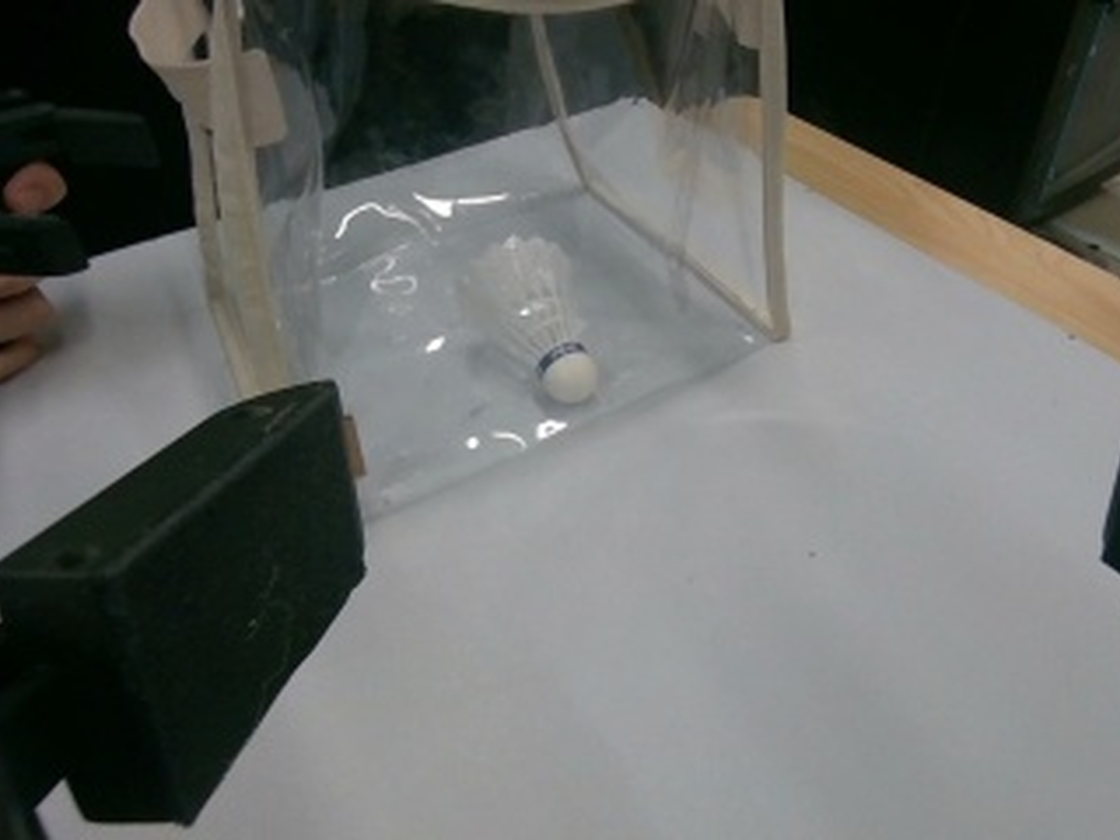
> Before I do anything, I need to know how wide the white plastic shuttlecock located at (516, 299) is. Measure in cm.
4.6 cm wide.
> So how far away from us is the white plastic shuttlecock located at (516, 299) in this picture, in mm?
The camera is 363 mm from the white plastic shuttlecock located at (516, 299).
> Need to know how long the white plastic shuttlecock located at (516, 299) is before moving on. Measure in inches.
Probably 2.9 in.
